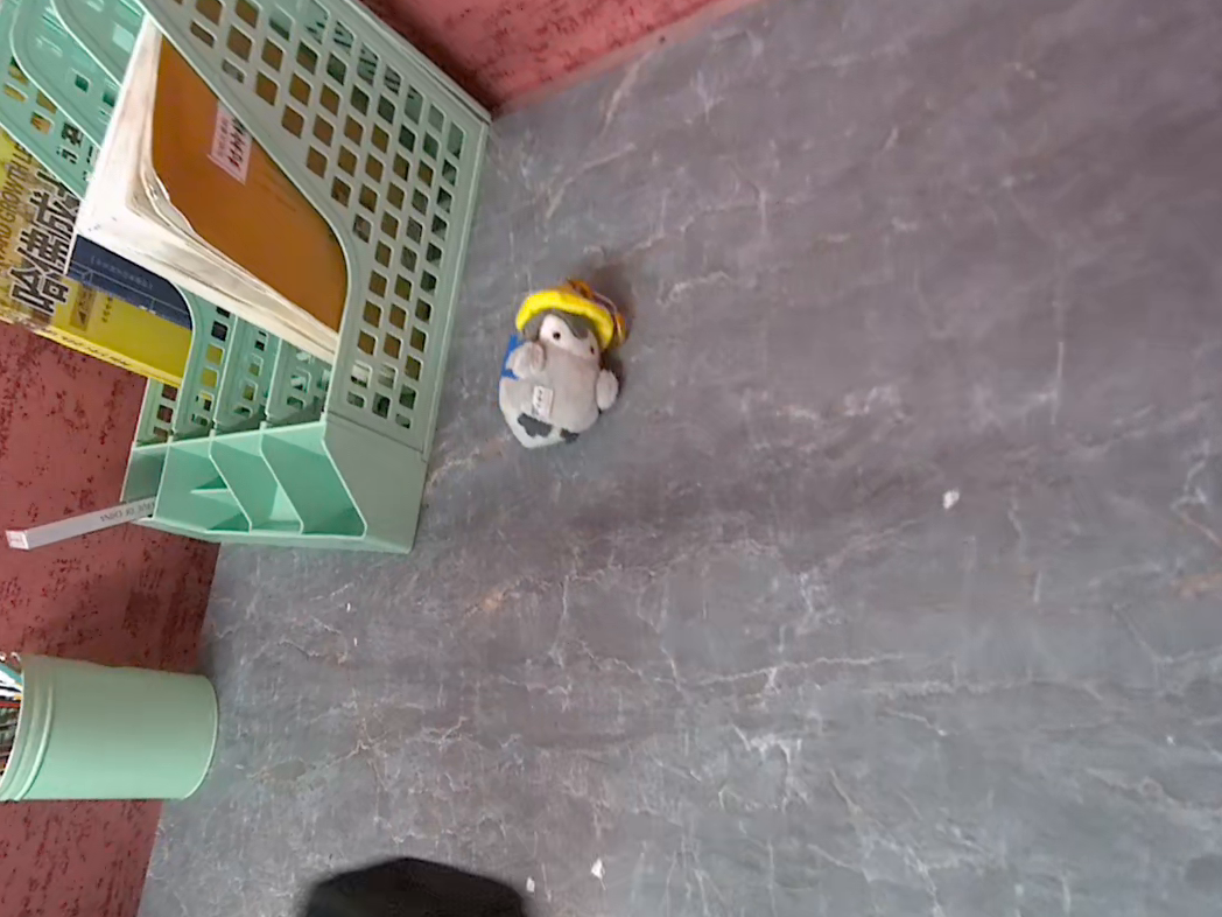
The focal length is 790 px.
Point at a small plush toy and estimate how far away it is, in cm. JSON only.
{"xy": [556, 390], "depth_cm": 43.9}
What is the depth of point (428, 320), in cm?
57.5
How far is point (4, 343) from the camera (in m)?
0.687
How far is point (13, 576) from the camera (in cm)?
70.2
